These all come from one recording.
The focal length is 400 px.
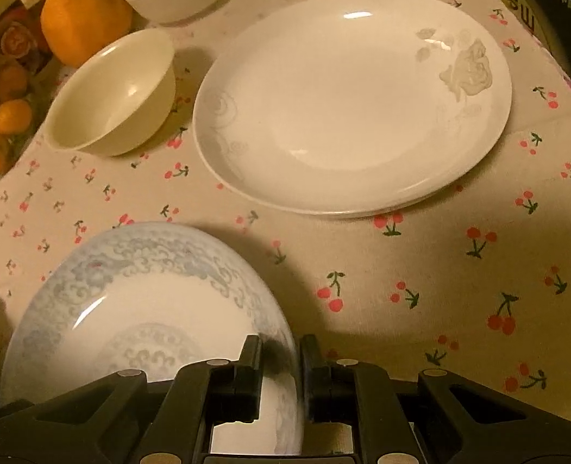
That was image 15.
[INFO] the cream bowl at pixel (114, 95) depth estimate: 29 cm.
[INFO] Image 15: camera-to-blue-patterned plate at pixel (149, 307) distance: 20 cm.
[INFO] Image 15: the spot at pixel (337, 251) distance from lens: 19 cm.
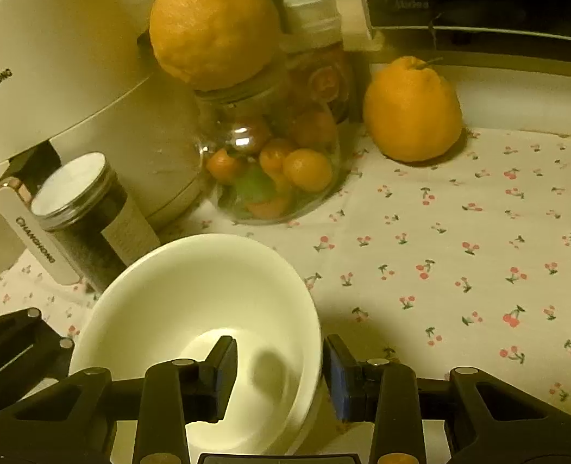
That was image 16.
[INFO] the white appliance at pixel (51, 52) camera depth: 26 cm.
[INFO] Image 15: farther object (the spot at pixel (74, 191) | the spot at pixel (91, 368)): The spot at pixel (74, 191).
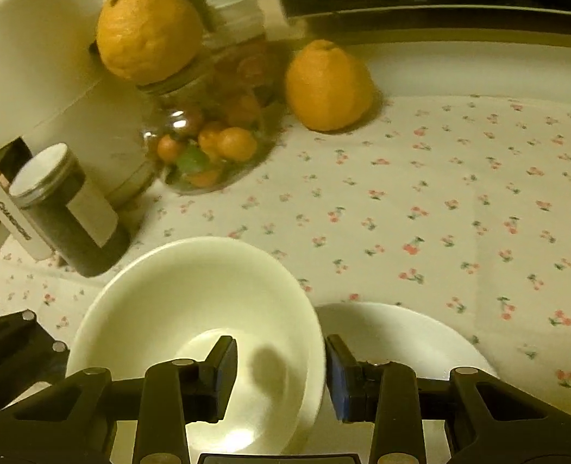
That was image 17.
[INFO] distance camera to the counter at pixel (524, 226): 29 cm.
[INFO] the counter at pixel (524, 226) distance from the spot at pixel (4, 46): 48 cm.
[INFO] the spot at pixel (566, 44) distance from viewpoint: 34 cm.
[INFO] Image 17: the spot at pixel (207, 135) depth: 41 cm.
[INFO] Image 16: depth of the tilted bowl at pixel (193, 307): 17 cm.
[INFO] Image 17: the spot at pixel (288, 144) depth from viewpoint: 43 cm.
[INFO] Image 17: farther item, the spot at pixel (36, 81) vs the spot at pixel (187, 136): The spot at pixel (187, 136).
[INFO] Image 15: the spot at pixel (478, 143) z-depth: 17 cm.
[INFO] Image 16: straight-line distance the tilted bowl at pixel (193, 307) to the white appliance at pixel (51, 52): 24 cm.
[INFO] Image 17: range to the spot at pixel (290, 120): 46 cm.
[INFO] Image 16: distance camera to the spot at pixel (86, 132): 30 cm.
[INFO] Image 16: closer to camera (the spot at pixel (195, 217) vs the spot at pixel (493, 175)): The spot at pixel (493, 175).
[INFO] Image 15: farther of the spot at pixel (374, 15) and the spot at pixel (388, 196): The spot at pixel (374, 15).
